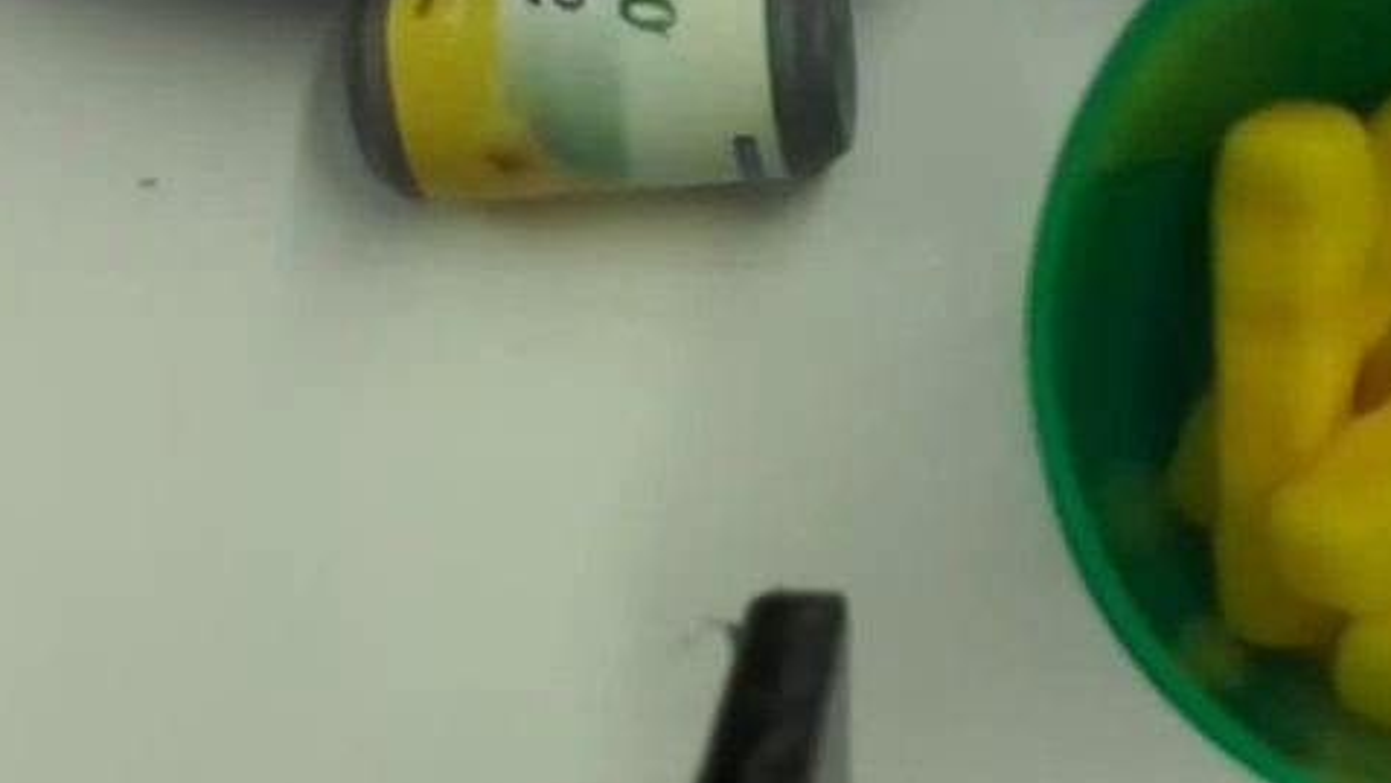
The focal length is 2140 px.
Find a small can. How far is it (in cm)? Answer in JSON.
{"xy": [650, 77], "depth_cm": 23.1}
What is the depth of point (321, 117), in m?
0.258
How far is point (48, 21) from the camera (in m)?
0.260
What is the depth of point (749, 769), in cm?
12.8
